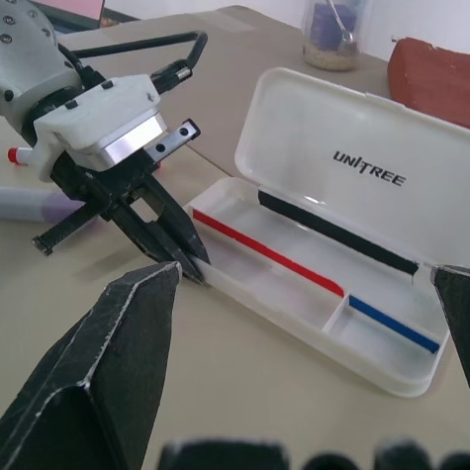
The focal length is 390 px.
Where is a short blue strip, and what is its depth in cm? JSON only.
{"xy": [359, 306], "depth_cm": 25.1}
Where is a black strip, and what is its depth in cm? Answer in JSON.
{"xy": [366, 247], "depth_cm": 28.2}
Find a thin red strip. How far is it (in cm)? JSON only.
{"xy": [325, 282], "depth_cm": 26.2}
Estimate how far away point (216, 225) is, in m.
0.29
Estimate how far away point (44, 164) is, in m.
0.21
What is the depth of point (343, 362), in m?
0.22
